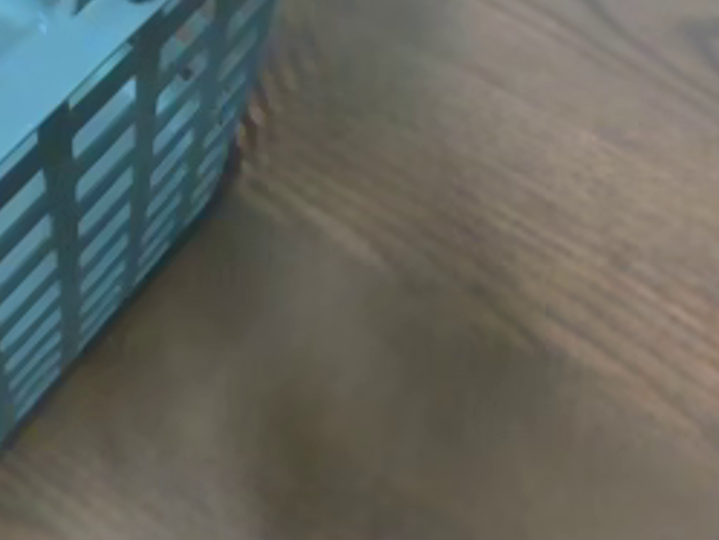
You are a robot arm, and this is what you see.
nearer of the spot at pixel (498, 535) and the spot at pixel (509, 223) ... the spot at pixel (498, 535)
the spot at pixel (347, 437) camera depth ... 43.3 centimetres
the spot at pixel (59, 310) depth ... 31.9 centimetres
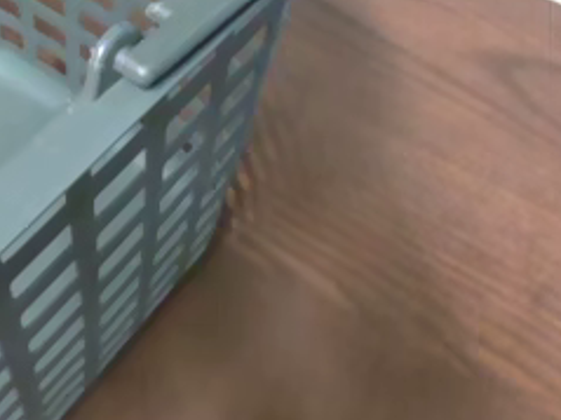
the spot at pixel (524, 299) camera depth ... 48.8 centimetres
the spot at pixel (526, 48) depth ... 61.6 centimetres
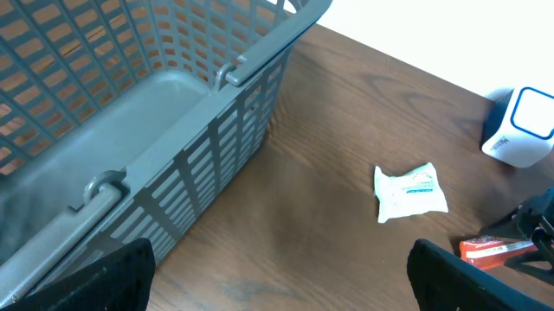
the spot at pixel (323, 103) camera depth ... 54.1 centimetres
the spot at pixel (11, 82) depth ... 31.8 centimetres
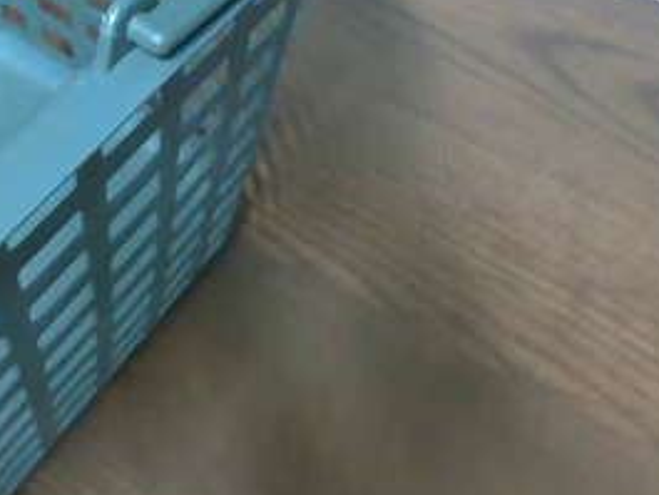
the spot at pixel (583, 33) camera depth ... 61.1 centimetres
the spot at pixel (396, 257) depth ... 48.8 centimetres
